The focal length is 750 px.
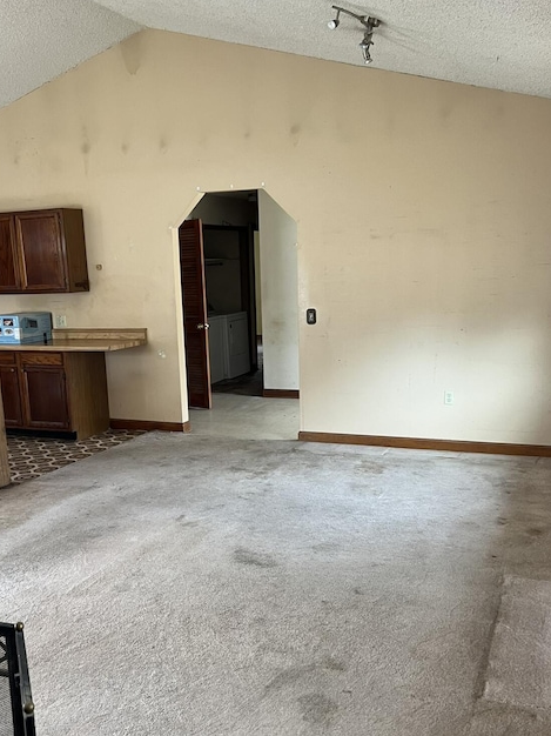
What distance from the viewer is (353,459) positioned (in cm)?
581

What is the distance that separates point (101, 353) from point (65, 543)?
10.4 feet

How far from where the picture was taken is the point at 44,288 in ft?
22.4

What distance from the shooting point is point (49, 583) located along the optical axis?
3.60m

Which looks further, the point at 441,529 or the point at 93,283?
the point at 93,283

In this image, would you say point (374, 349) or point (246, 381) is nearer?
point (374, 349)

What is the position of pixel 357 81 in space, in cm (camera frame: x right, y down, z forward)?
(62, -215, 581)

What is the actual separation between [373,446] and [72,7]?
408 cm

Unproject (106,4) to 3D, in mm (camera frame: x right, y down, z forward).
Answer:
(-1257, -2686, 5675)

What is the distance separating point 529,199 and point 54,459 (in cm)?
416

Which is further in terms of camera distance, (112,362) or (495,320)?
(112,362)

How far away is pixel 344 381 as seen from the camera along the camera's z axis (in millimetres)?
6214

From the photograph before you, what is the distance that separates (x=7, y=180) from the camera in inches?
279

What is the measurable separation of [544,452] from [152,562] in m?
3.26

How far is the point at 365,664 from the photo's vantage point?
2816 mm

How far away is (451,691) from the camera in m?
2.62

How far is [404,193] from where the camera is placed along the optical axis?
5830 mm

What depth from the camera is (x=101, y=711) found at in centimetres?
255

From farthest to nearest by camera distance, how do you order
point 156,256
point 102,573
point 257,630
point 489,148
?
1. point 156,256
2. point 489,148
3. point 102,573
4. point 257,630

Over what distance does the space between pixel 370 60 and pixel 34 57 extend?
2.89 metres

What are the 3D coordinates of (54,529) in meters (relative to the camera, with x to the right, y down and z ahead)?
(-1.32, 0.97, 4.38)

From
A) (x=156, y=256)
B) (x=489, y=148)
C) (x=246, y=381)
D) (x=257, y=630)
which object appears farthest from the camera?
(x=246, y=381)

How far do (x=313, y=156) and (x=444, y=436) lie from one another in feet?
8.02
